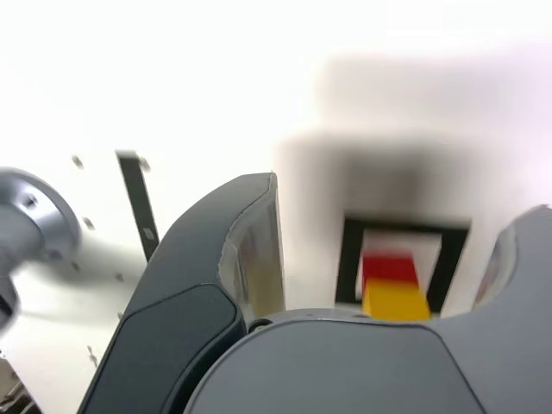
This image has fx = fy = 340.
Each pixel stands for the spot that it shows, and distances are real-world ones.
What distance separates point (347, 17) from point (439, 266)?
~207 mm

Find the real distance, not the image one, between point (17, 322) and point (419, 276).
~499 mm

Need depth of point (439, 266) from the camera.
~282 mm

